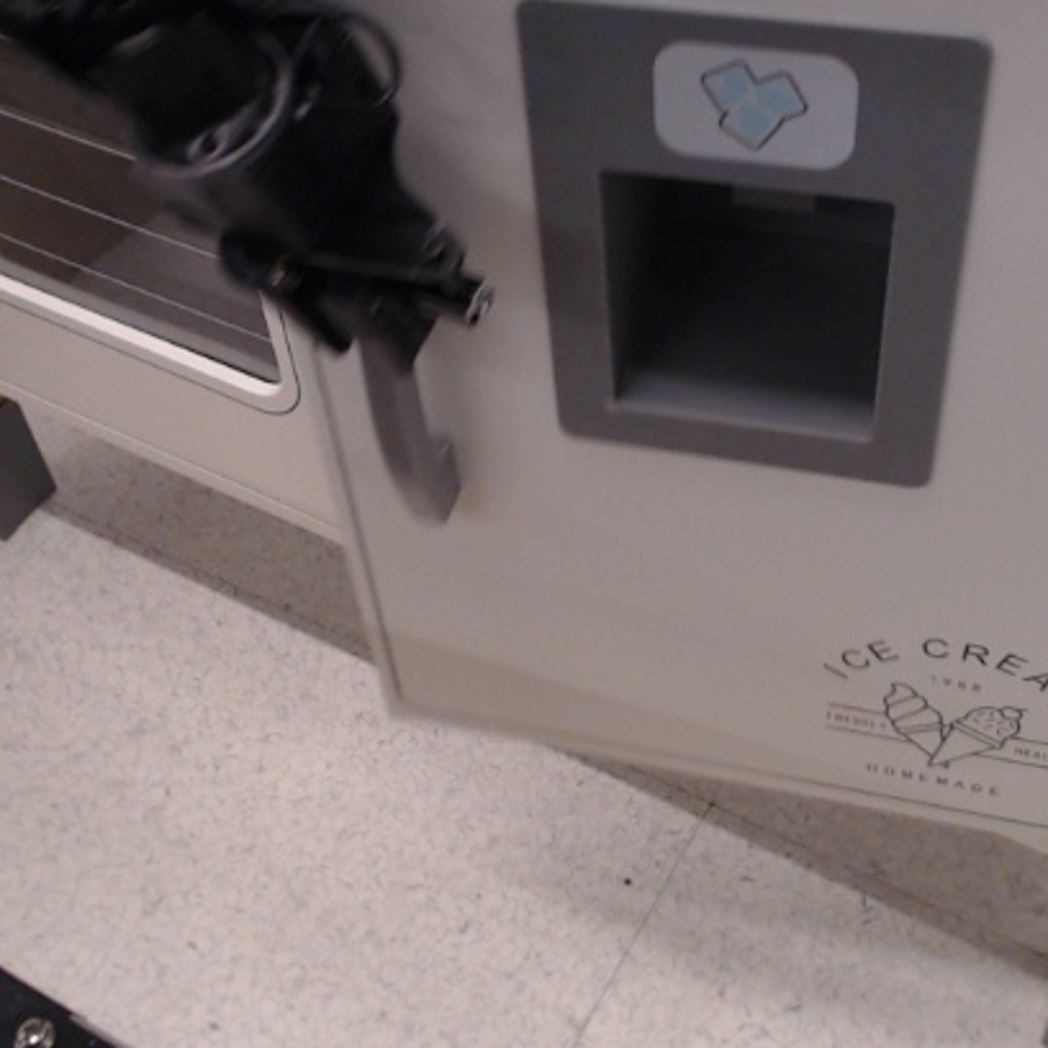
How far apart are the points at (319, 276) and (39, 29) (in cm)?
12.4
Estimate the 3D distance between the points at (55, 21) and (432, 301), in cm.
11.1
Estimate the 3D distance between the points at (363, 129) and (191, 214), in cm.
6.8
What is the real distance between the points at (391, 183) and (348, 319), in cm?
4.2
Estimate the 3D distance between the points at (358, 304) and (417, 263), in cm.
2.7
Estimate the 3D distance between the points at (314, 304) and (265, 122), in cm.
9.7
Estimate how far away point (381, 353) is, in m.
0.431
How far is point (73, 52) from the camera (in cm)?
32.6
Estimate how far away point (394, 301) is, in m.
0.411
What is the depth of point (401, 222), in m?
0.386
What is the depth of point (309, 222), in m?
0.385
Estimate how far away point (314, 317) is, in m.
0.443
